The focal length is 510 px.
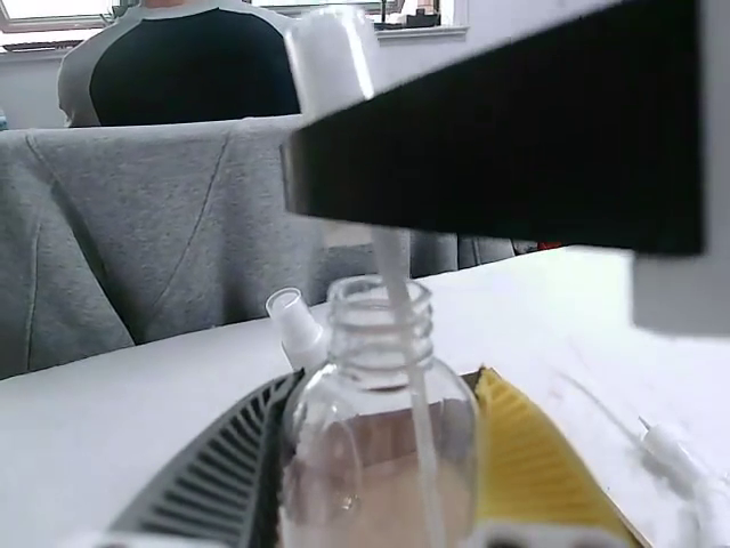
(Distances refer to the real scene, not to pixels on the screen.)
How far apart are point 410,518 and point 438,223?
57 millimetres

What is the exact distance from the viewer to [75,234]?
484 millimetres

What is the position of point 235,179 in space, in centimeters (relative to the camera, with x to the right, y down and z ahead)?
(-12.9, -8.8, 48.9)

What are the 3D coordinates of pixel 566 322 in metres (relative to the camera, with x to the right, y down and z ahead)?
(0.170, 0.043, 0.450)

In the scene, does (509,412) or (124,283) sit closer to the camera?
(509,412)

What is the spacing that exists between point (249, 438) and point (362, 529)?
0.087 ft

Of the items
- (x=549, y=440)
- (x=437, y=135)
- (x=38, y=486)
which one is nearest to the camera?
(x=437, y=135)

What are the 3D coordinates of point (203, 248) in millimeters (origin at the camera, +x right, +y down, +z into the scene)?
(-167, -24, 512)

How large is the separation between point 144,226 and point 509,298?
356mm

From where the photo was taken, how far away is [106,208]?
0.48 m

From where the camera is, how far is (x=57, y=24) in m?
1.89

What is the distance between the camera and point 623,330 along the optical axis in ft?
1.41

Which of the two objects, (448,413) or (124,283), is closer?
(448,413)

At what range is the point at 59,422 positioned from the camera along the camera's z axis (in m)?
0.41

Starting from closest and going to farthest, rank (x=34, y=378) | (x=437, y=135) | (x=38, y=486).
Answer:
1. (x=437, y=135)
2. (x=38, y=486)
3. (x=34, y=378)

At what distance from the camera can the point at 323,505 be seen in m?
0.10

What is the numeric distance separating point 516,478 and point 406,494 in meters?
0.02

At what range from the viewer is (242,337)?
19.48 inches

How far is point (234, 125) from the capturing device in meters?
0.47

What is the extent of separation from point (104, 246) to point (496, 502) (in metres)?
0.50

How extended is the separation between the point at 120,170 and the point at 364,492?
1.495 feet

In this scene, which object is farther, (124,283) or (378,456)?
(124,283)

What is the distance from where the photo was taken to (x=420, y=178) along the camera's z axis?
69 mm
